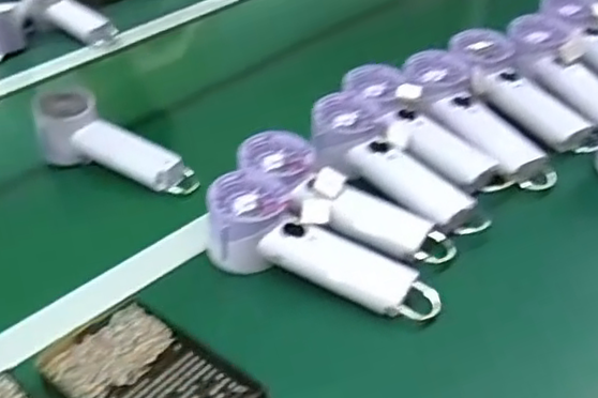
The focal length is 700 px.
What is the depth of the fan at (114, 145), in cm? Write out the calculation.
Opposite edges: (36, 130), (194, 172)
Actual size ≈ 16.9 cm
Size in the image = √((194 - 36)² + (172 - 130)²) = 163 px
Depth = focal length · actual size / size in the image = 700 · 16.9 / 163 = 72.6 cm
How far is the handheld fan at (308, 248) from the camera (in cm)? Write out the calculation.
Opposite edges: (207, 227), (438, 291)
Actual size ≈ 19.1 cm
Size in the image = √((438 - 207)² + (291 - 227)²) = 240 px
Depth = focal length · actual size / size in the image = 700 · 19.1 / 240 = 55.7 cm
